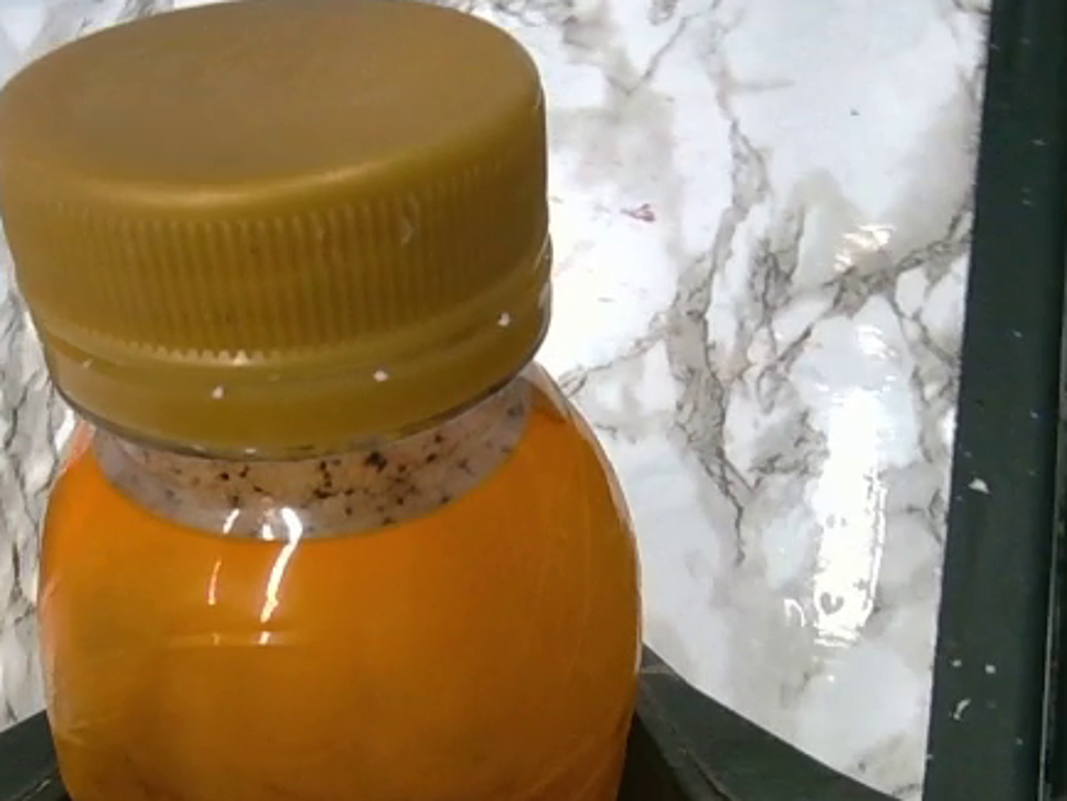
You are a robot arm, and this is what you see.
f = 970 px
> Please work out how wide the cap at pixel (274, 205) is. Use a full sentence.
The cap at pixel (274, 205) is roughly 36 mm across.
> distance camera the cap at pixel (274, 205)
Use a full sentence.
The camera sees the cap at pixel (274, 205) at a depth of 54 mm.
